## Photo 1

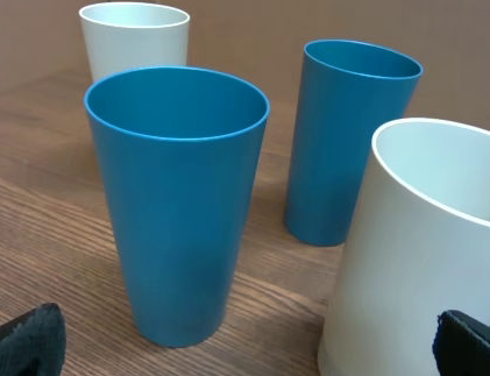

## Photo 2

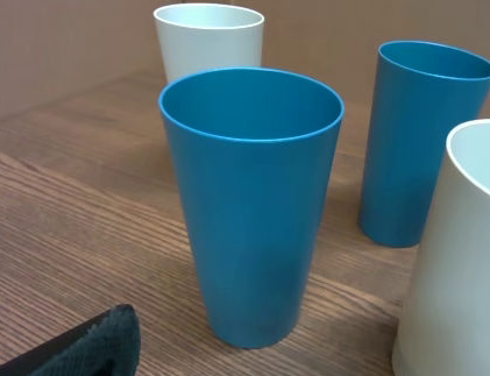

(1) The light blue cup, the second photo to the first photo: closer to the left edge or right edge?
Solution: left edge
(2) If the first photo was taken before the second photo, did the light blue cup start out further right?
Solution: no
